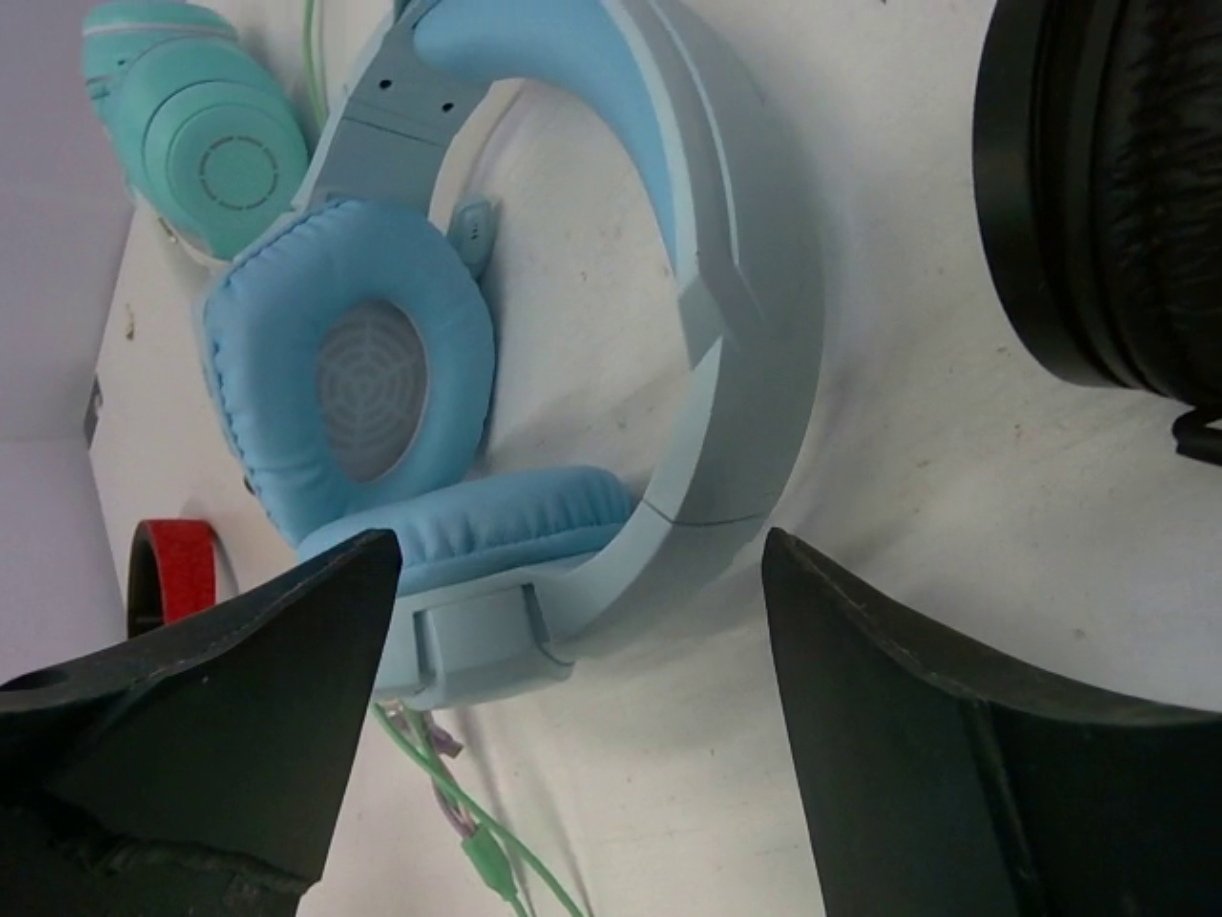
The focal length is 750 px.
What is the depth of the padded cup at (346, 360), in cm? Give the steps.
True size ~ 9.0 cm
Edge pixels: (219, 410), (485, 307)
Size in the image = sqrt((485 - 219)**2 + (410 - 307)**2) = 285 px
Depth = focal length * true size / size in the image = 750 * 9.0 / 285 = 23.7 cm
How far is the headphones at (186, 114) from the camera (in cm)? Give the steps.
True size ~ 7.5 cm
Edge pixels: (122, 165), (255, 61)
Size in the image = sqrt((255 - 122)**2 + (165 - 61)**2) = 169 px
Depth = focal length * true size / size in the image = 750 * 7.5 / 169 = 33.3 cm
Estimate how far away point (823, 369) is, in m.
0.18
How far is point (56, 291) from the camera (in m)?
0.65
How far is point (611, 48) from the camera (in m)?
0.15
